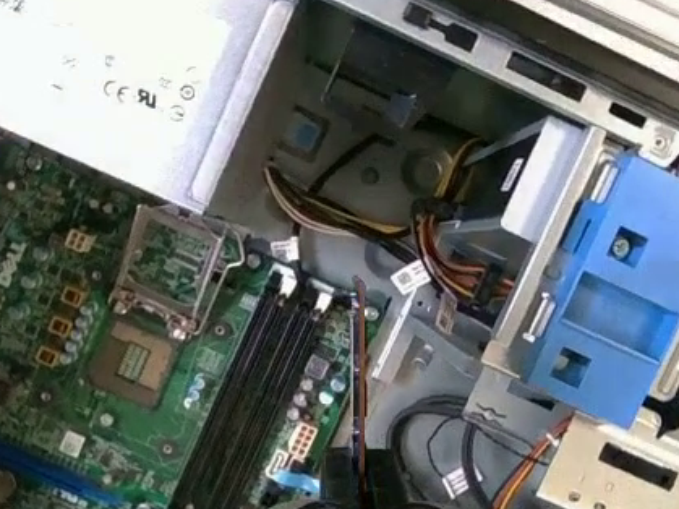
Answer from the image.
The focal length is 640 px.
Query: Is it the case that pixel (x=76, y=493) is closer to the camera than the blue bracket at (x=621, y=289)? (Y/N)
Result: N.
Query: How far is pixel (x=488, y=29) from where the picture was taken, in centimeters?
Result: 20.9 centimeters.
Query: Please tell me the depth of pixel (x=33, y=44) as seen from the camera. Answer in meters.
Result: 0.210 meters.
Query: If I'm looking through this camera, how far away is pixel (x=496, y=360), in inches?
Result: 8.7 inches.
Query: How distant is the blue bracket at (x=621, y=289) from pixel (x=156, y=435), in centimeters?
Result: 26.1 centimeters.
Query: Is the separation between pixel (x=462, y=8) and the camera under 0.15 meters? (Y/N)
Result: N.
